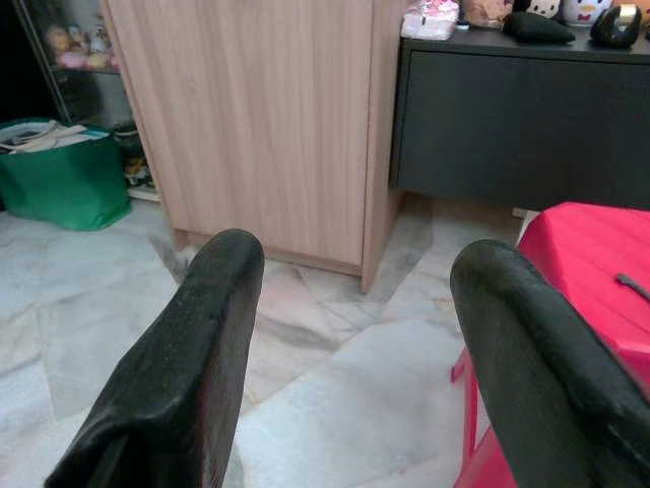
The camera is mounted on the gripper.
- the point at (x=220, y=219) depth from viewpoint: 104.1cm
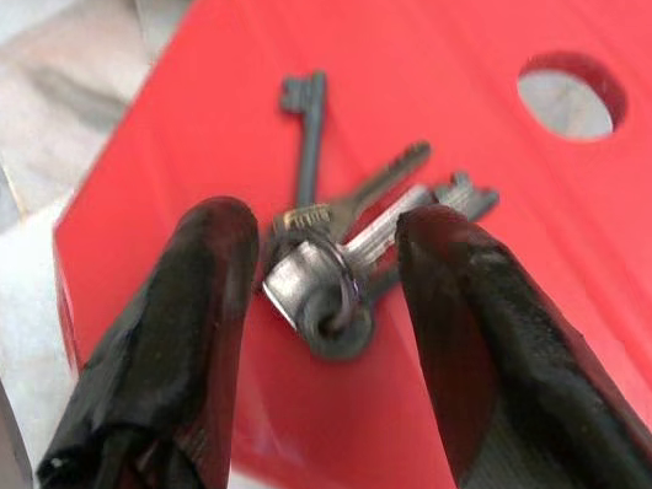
- the point at (x=223, y=474) depth from viewpoint: 6.7cm
